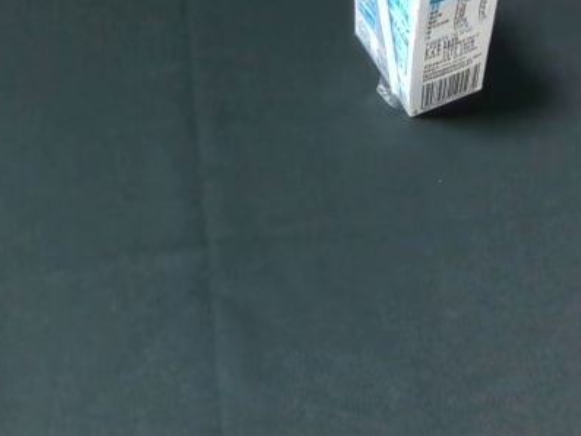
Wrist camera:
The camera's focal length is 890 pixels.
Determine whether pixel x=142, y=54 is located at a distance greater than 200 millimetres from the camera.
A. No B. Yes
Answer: B
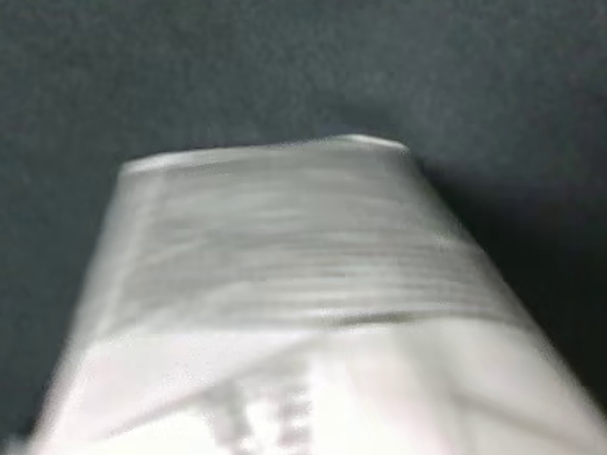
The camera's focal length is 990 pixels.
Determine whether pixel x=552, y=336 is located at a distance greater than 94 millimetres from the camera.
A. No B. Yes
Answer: B
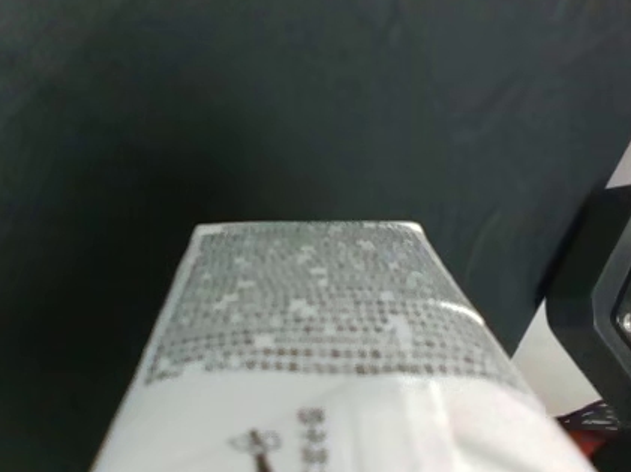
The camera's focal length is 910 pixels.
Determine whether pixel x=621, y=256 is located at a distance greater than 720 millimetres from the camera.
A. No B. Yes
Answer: A
